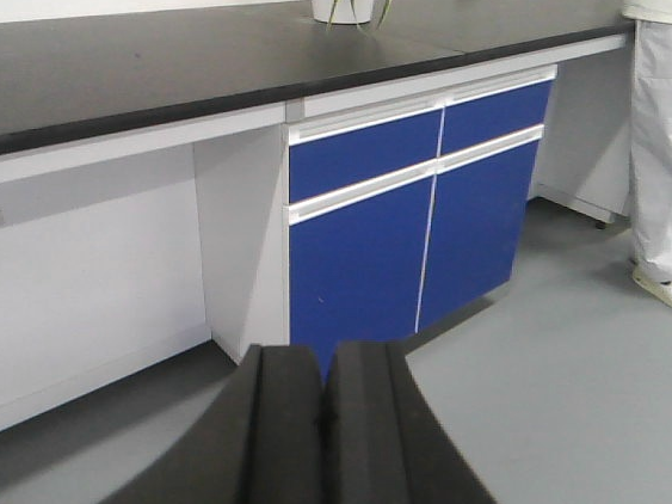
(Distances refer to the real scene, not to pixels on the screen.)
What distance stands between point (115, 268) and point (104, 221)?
0.11 meters

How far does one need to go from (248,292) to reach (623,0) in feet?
4.16

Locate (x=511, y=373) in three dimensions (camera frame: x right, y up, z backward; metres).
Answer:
(0.430, -0.297, -1.478)

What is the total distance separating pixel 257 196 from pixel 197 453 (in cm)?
102.9

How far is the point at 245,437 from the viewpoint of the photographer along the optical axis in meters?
0.09

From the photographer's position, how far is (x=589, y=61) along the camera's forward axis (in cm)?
203.2

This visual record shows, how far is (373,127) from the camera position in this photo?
1079 millimetres

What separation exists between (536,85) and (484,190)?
26.6cm

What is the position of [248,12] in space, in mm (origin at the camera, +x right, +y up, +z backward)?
(-221, 607, -1487)

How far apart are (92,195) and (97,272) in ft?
0.57

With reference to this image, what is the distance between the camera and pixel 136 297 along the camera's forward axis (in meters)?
1.32

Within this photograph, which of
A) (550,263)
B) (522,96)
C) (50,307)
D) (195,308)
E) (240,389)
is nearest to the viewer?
(240,389)

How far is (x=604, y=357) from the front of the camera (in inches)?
60.96

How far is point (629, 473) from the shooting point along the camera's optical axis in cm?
122.3

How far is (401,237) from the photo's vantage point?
127.0 cm

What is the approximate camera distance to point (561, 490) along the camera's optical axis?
46.56 inches

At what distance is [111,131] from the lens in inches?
29.55

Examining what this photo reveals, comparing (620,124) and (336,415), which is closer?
(336,415)

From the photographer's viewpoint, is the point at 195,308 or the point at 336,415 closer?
the point at 336,415

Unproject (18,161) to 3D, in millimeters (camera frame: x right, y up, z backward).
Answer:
(-375, 107, -696)

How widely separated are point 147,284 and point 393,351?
1283 millimetres

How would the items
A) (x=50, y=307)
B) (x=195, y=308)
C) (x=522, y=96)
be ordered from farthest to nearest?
(x=195, y=308), (x=522, y=96), (x=50, y=307)

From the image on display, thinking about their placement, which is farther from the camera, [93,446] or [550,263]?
[550,263]
